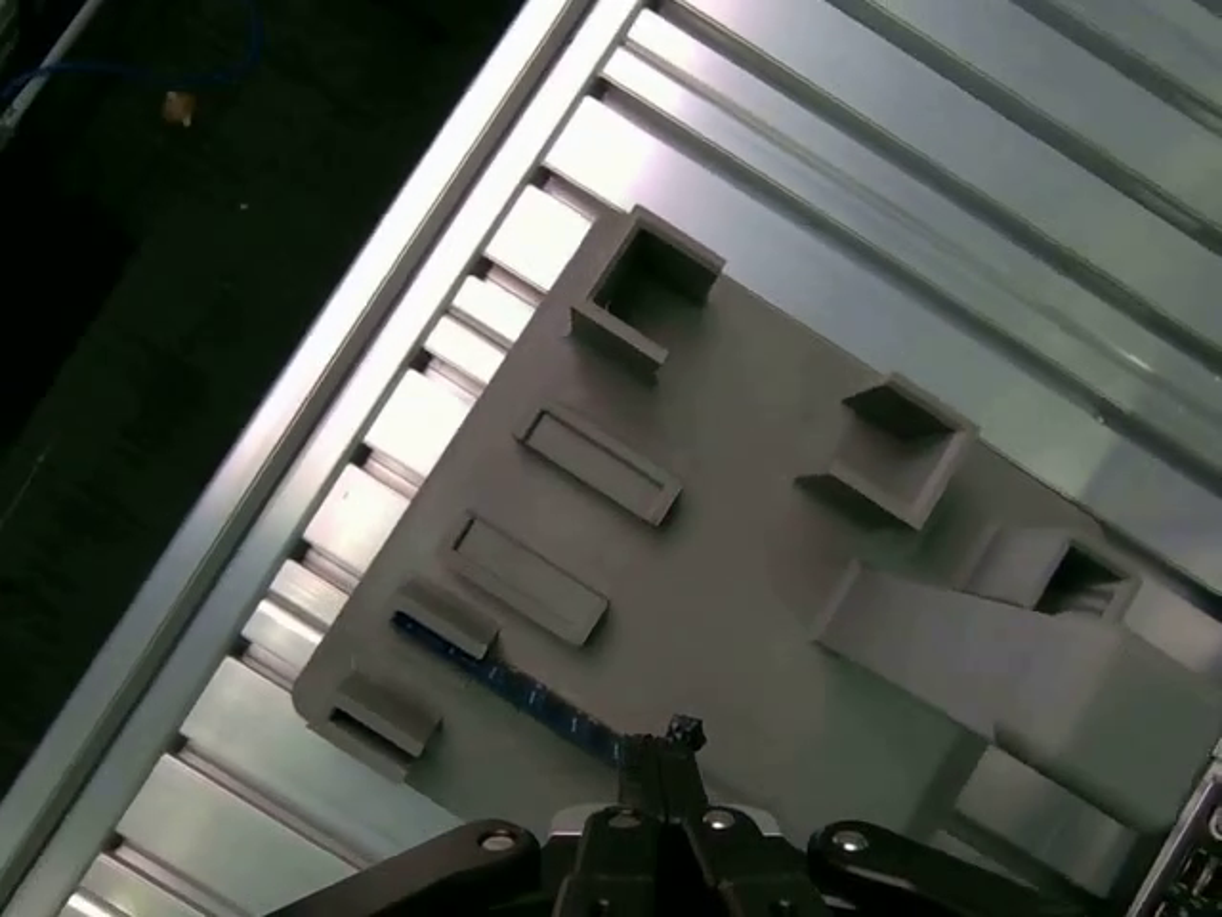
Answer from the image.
The breadth of the grey holder block near x=583, y=449 is about 1.8 centimeters.
Looking through the camera, the grey holder block near x=583, y=449 is about 25.3 centimeters away.
Lengthwise, the grey holder block near x=583, y=449 comes in at around 5.6 centimeters.
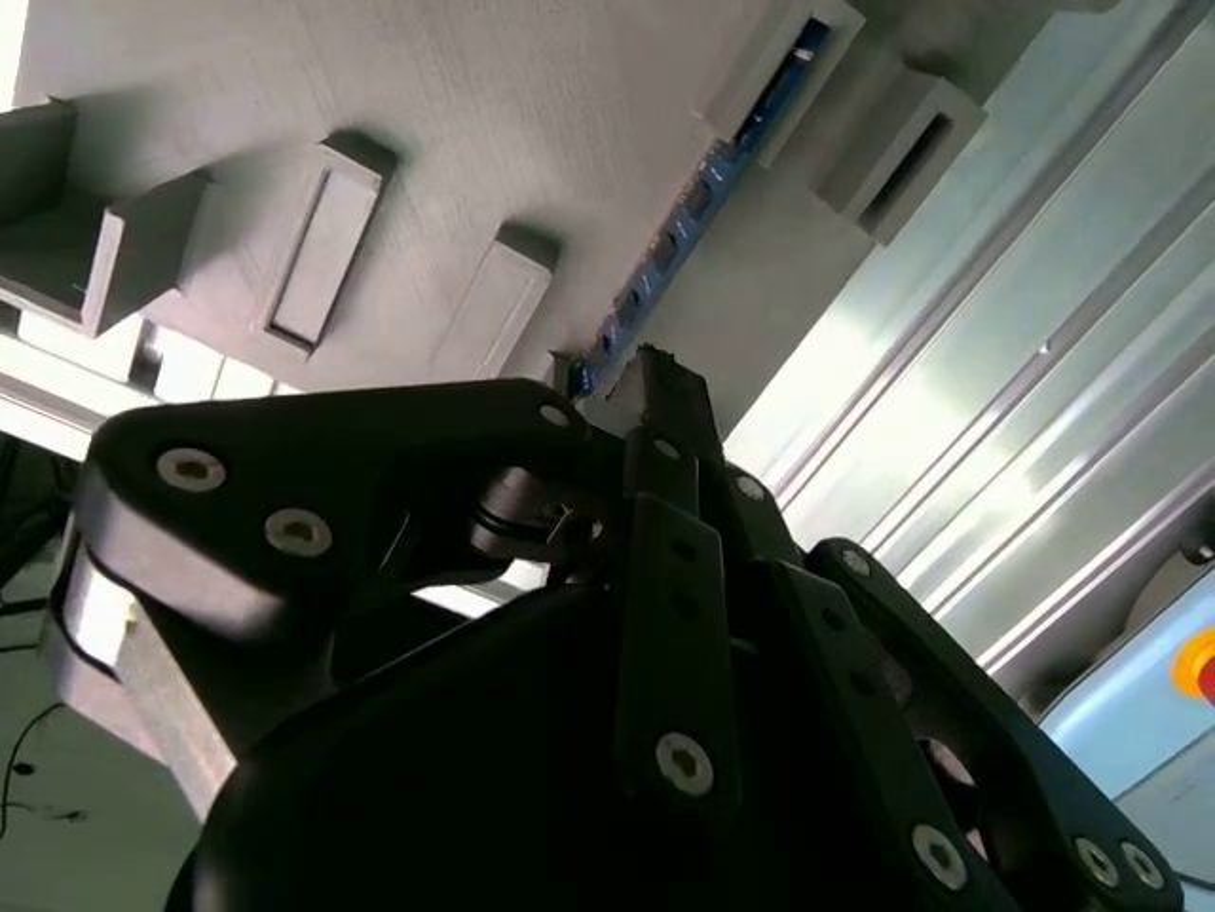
Looking through the camera, the grey holder block near x=352, y=170 is about 18.0 centimeters away.
